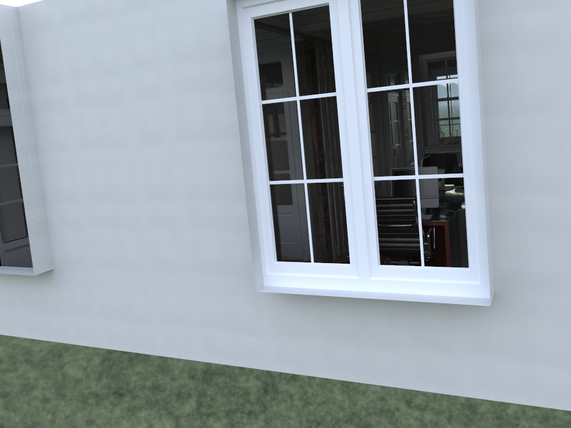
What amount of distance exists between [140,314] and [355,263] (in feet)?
6.66

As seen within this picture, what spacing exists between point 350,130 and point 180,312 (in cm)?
208

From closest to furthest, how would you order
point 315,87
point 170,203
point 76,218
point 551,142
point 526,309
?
1. point 551,142
2. point 526,309
3. point 170,203
4. point 76,218
5. point 315,87

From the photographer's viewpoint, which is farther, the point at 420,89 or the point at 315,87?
the point at 420,89

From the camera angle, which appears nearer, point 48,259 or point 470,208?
point 470,208

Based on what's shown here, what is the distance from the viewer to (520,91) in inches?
119

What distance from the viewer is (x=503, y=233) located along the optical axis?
127 inches

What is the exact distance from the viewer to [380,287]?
3467 millimetres

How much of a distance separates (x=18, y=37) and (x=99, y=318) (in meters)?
2.53

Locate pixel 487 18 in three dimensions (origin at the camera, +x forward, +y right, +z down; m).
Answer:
(3.02, 1.14, -1.11)

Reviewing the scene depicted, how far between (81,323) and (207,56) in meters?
2.68

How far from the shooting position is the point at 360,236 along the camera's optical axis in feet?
11.4

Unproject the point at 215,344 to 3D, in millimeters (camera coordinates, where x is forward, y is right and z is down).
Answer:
(4295, -542, 1011)

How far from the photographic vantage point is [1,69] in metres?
6.22

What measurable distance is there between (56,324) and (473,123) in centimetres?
405

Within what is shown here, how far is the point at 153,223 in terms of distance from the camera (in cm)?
434

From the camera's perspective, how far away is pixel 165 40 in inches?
156

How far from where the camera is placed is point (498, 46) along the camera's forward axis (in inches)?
119

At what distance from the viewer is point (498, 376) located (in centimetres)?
340

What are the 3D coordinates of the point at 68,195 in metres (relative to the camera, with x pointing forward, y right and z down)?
(4.69, -1.88, -0.16)

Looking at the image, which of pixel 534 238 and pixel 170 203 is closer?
pixel 534 238

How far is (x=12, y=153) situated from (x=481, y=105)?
5.89m

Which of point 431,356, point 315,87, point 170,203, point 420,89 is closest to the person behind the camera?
point 431,356
